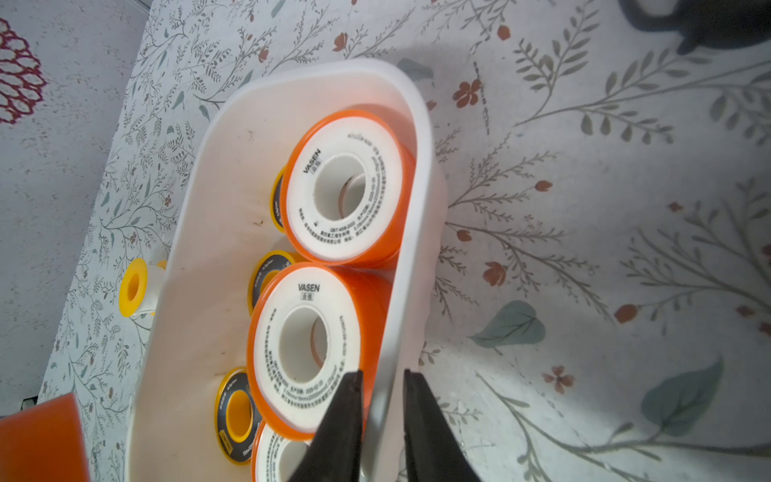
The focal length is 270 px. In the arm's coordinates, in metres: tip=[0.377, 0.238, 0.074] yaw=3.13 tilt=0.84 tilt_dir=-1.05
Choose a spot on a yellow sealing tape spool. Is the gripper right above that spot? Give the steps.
Yellow sealing tape spool: at (277, 260)
Spot straight below the gripper: (383, 389)
Error right in the image ≈ -0.105 m
Error up in the image ≈ 0.055 m
Image right, in the arm's axes = (cos(yaw), sin(yaw)) = (cos(3.13), sin(3.13)) = (-1.000, 0.012)
Image up, in the arm's axes = (-sin(yaw), cos(yaw)) = (-0.012, -1.000)
Move = error right * image right + error up * image up = -0.105 * (-1.000, 0.012) + 0.055 * (-0.012, -1.000) = (0.104, -0.056) m
Target = tip + move = (0.377, 0.238) + (0.104, -0.056) = (0.481, 0.182) m
Length of the move = sqrt(0.104^2 + (-0.056)^2) = 0.118 m
Lined up (within 0.02 m)? 0.118 >= 0.02, so no
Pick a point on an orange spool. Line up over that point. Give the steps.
Orange spool: at (349, 171)
Spot straight below the gripper: (383, 389)
Error right in the image ≈ -0.028 m
Error up in the image ≈ 0.090 m
Image right, in the arm's axes = (cos(yaw), sin(yaw)) = (cos(3.13), sin(3.13)) = (-1.000, 0.012)
Image up, in the arm's axes = (-sin(yaw), cos(yaw)) = (-0.012, -1.000)
Move = error right * image right + error up * image up = -0.028 * (-1.000, 0.012) + 0.090 * (-0.012, -1.000) = (0.027, -0.090) m
Target = tip + move = (0.377, 0.238) + (0.027, -0.090) = (0.404, 0.148) m
Length of the move = sqrt(0.027^2 + (-0.090)^2) = 0.094 m
Lined up already (within 0.02 m)? 0.094 >= 0.02, so no
